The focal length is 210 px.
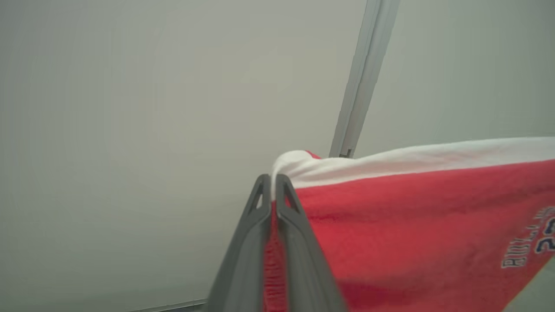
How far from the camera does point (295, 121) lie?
41.8 centimetres

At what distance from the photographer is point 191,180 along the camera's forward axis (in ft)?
1.306

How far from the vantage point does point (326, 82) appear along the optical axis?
0.408 m

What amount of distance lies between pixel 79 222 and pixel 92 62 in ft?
0.896

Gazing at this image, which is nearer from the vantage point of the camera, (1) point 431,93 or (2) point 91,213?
(2) point 91,213

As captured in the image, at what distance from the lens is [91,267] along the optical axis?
40.2cm

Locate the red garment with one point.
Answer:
[411,208]

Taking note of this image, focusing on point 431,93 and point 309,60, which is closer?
point 309,60

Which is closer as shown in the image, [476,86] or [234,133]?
[234,133]

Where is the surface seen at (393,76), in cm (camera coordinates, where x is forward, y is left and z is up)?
(45.2, -24.5, 19.0)

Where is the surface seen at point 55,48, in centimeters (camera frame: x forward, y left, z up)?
(25.6, 29.0, 15.0)

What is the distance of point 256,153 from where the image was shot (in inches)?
16.51

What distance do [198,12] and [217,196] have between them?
31.2 centimetres

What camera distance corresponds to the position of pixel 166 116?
33.8 centimetres

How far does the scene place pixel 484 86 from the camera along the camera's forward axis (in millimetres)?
513

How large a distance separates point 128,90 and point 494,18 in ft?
2.317

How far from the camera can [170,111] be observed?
13.25 inches

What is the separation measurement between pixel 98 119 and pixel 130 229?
211 mm
